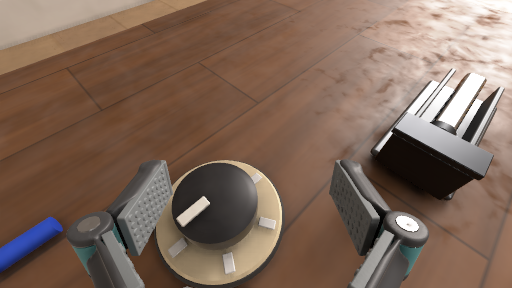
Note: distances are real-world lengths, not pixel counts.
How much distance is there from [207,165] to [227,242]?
6.4cm

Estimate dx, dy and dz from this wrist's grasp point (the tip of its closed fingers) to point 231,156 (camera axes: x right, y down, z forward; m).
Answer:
(-0.023, -0.006, 0.107)

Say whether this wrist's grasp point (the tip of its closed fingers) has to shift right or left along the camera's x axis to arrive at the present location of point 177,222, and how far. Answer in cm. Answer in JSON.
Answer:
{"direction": "left", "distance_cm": 5.3}

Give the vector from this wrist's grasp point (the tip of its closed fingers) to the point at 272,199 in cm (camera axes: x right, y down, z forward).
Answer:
(1.8, 3.0, 6.6)

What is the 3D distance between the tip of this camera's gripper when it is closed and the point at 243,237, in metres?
0.065

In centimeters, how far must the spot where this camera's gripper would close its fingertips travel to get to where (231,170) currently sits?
5.2

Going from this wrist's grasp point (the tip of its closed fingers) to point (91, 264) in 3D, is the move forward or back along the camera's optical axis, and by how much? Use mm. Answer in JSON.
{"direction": "back", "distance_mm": 53}

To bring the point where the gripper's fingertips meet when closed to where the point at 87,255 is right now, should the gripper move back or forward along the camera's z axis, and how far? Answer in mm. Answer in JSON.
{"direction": "back", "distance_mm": 51}

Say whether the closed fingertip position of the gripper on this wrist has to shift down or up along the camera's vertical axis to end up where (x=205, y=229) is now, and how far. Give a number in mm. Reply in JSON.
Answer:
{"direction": "down", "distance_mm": 40}

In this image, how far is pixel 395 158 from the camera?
0.209 meters

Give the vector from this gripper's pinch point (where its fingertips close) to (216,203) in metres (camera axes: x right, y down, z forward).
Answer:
(-0.026, 0.025, 0.032)

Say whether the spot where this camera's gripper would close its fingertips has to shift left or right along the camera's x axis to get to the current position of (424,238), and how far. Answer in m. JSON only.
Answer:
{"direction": "right", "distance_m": 0.064}

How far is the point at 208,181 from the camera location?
0.584 feet

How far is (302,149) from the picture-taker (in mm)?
247

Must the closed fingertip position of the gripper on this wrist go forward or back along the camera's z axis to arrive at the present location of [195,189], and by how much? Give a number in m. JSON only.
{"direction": "forward", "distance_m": 0.039}

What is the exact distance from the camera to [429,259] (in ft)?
0.593

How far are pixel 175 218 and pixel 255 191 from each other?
6.2 cm

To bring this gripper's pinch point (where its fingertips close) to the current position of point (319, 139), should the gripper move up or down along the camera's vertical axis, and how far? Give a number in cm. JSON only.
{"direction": "up", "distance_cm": 2.4}

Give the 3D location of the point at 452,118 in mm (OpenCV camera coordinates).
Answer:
(200, -26, 229)

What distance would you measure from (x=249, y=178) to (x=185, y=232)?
0.061 m
